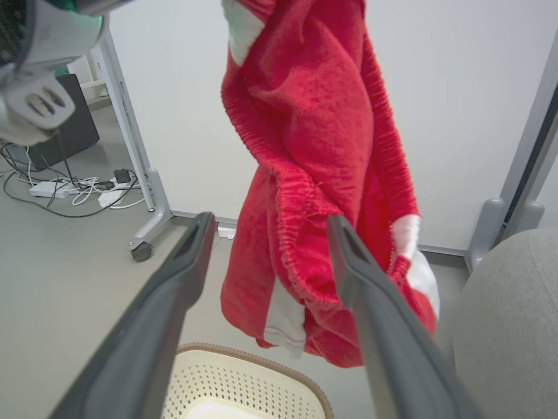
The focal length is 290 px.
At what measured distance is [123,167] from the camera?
1.606 meters

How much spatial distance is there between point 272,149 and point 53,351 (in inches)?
32.79

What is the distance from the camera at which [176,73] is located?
28.10 inches

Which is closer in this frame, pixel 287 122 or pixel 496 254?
pixel 287 122

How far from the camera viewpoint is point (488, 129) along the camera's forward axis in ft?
1.888

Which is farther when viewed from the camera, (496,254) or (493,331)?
(496,254)

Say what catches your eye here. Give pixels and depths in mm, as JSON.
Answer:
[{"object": "garment", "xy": [310, 145], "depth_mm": 116}]

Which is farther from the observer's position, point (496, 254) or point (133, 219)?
point (133, 219)

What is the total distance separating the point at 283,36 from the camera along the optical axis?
0.356 feet

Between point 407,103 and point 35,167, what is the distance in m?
1.905

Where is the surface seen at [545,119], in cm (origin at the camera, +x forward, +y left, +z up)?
(53.7, -52.0, 17.6)

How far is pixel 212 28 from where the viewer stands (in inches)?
24.79

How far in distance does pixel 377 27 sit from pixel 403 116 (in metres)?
0.185

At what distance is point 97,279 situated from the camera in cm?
84.1

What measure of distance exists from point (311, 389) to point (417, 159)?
0.523 meters

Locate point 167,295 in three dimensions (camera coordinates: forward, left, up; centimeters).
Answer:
(7.0, 2.8, -2.2)

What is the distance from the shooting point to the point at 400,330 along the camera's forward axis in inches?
2.58

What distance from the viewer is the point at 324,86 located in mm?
111
